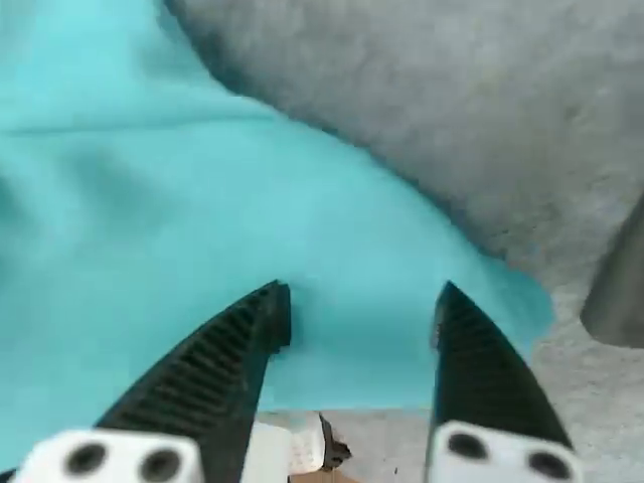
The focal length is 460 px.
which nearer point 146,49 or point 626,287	point 146,49
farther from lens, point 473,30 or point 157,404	point 473,30
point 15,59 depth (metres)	0.127
